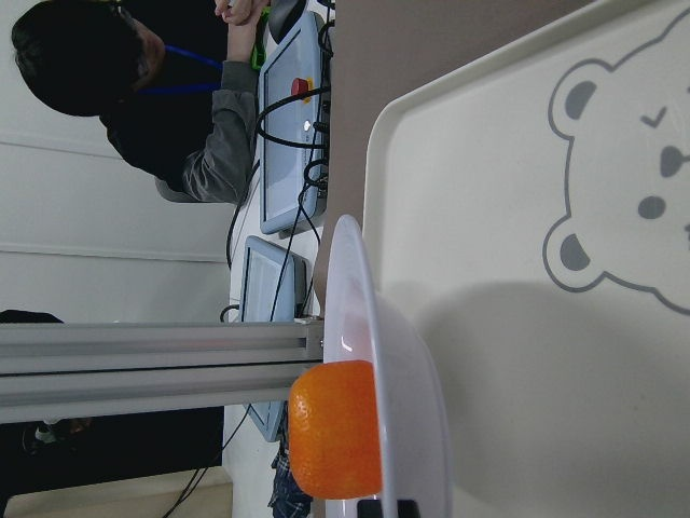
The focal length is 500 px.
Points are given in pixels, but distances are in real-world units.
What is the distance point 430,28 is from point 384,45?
5.6cm

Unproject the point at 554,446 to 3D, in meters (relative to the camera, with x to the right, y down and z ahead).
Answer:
(0.089, 0.080, 0.212)

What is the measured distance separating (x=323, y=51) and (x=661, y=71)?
1.549ft

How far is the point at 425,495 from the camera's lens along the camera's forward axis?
149 mm

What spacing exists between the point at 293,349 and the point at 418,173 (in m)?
0.18

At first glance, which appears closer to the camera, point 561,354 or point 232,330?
point 561,354

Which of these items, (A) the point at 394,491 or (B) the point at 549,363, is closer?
(A) the point at 394,491

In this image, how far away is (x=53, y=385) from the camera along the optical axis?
1.035 ft

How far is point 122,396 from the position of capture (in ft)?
1.11

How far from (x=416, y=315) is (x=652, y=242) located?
0.471 ft

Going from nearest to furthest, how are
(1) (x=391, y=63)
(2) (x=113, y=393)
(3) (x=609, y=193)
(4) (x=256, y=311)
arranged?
(3) (x=609, y=193) → (2) (x=113, y=393) → (1) (x=391, y=63) → (4) (x=256, y=311)

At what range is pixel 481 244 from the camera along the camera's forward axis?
261mm

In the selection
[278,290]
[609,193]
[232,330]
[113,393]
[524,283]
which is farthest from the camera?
[278,290]

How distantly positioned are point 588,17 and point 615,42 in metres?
0.02

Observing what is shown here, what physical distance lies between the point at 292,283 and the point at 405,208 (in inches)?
13.87

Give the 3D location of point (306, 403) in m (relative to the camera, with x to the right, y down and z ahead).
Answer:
(-0.016, 0.059, 0.202)

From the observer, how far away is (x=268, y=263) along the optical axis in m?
0.77

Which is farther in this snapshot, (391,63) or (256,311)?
(256,311)

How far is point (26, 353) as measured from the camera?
0.31m

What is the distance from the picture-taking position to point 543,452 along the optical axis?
21.6 centimetres

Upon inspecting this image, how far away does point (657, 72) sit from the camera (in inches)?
7.41

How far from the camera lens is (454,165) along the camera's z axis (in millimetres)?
285

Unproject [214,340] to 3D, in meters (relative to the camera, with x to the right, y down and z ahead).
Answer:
(-0.100, 0.063, 0.378)
